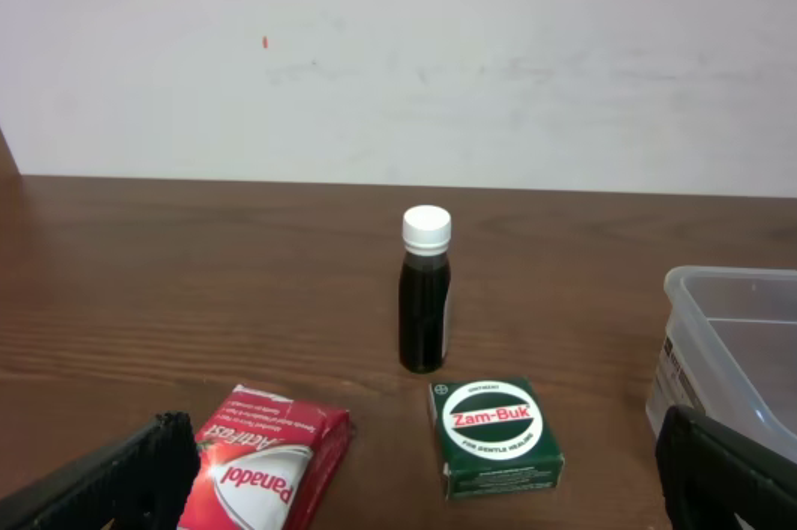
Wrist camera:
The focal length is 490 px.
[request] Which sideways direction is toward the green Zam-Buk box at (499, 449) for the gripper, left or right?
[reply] Right
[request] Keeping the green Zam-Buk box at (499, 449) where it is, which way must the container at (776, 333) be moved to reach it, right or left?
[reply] Left
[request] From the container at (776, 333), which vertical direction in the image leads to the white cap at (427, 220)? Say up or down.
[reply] Up
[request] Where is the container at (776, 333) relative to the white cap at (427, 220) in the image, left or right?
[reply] Right
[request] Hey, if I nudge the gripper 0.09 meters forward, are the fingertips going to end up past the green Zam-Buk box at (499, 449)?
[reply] Nope
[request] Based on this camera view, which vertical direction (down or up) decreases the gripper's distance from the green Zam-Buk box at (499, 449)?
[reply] Down
